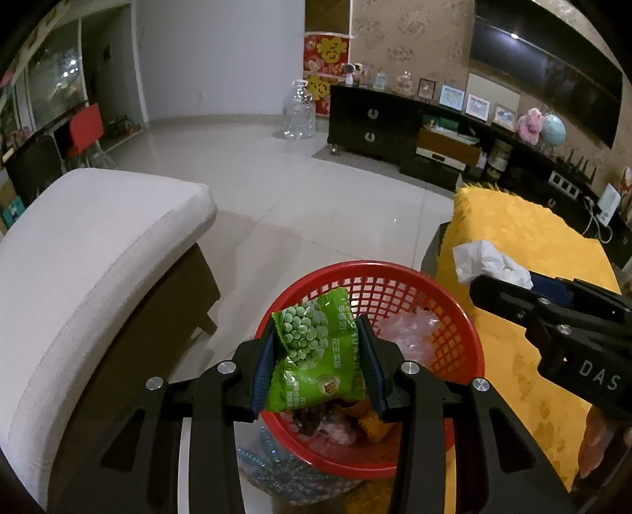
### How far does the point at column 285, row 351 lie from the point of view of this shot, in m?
0.104m

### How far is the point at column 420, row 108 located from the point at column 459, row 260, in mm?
1187mm

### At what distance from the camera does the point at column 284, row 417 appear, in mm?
169mm

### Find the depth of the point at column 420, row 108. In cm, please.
94.4cm

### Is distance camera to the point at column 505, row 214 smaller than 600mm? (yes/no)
Yes

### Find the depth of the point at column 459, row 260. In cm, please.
13.2cm

